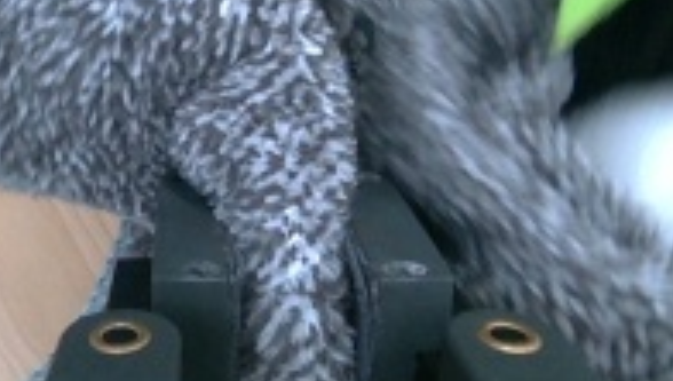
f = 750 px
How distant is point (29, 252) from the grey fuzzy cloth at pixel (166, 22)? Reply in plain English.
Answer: Around 11.4 centimetres, point to point.
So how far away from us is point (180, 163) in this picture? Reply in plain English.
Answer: Roughly 9.1 centimetres.
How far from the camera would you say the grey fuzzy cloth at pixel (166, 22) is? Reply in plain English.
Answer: 8.7 centimetres from the camera.
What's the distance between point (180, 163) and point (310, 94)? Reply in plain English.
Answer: My estimate is 1.8 centimetres.
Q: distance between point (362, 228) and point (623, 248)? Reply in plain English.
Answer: Straight line: 3.2 centimetres.
